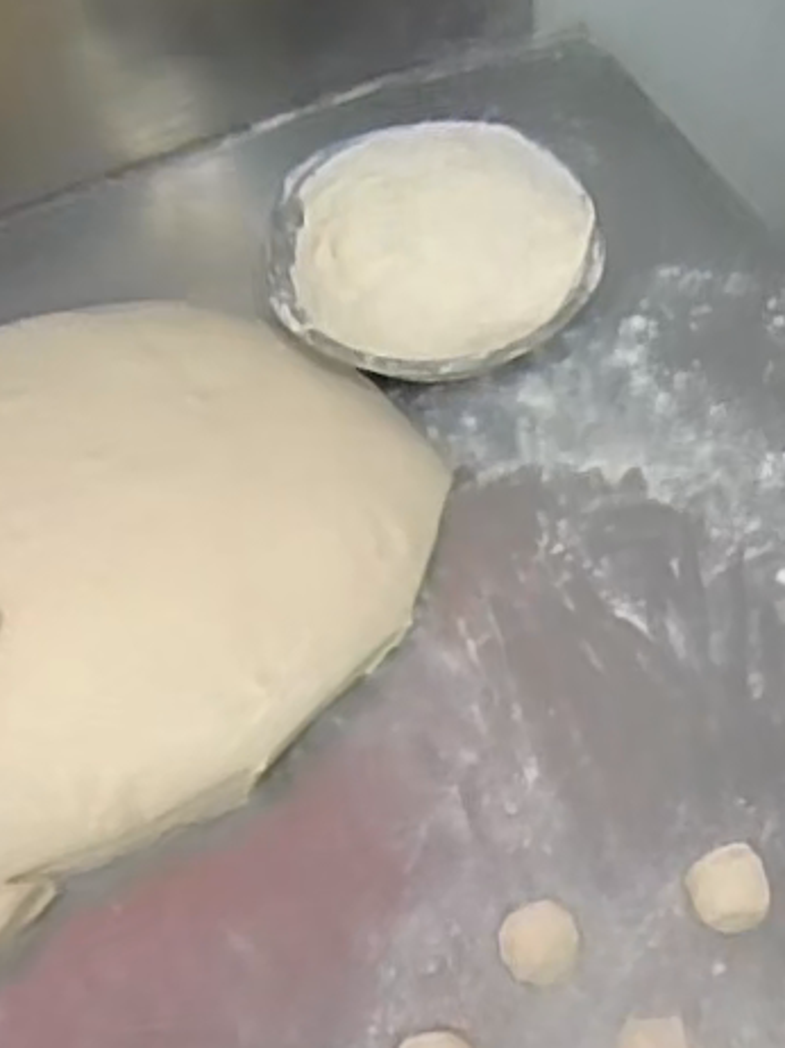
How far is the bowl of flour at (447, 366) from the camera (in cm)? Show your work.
Opposite edges: (264, 256), (605, 256)
Physical size ≈ 18.7 cm
Size in the image = 605 - 264 = 341 px
Focal length ≈ 1270 px
Depth = focal length · physical size / size in the image = 1270 · 18.7 / 341 = 69.6 cm
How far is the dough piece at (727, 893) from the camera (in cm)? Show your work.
Opposite edges: (728, 843), (728, 934)
Physical size ≈ 3.7 cm
Size in the image = 934 - 843 = 91 px
Depth = focal length · physical size / size in the image = 1270 · 3.7 / 91 = 51.6 cm
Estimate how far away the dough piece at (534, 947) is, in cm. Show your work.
Opposite edges: (540, 899), (540, 986)
Physical size ≈ 3.5 cm
Size in the image = 986 - 899 = 87 px
Depth = focal length · physical size / size in the image = 1270 · 3.5 / 87 = 51.1 cm
